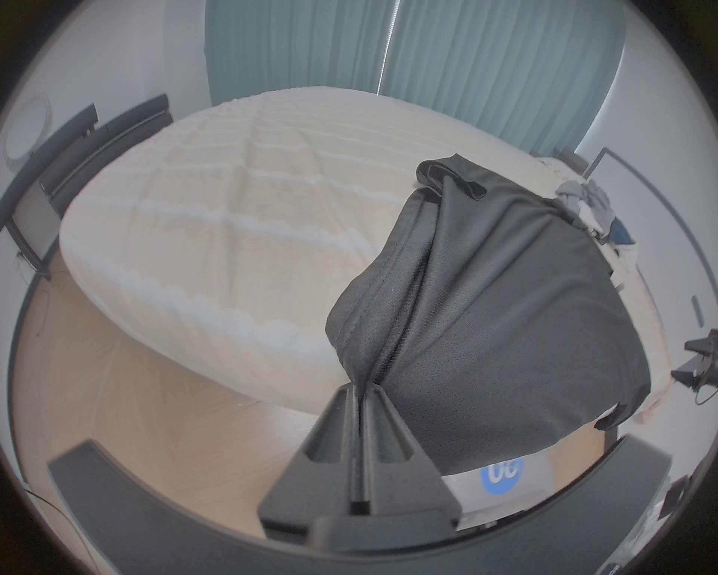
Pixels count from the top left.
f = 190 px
What's the camera depth reading for the point at [310, 169]?
Options: 7 inches | 13 inches
7 inches
Please report the distance between the lens and the point at [442, 165].
Options: 7 inches | 4 inches
7 inches
how far away is the point at [491, 272] from the camera in this shot
Options: 2 inches | 11 inches | 5 inches
5 inches
Out of the point at [310, 212] and the point at [179, 273], which is closer in?
Options: the point at [179, 273] | the point at [310, 212]
the point at [179, 273]
So how far is the point at [442, 165] from the point at [310, 169]?
Options: 11 inches | 20 inches | 6 inches
6 inches
how far away is the point at [531, 234] from the point at [279, 250]
Options: 10 inches | 5 inches
10 inches
How far does the camera sit from the point at [279, 250]?
Options: 23 inches | 5 inches | 2 inches | 10 inches
5 inches
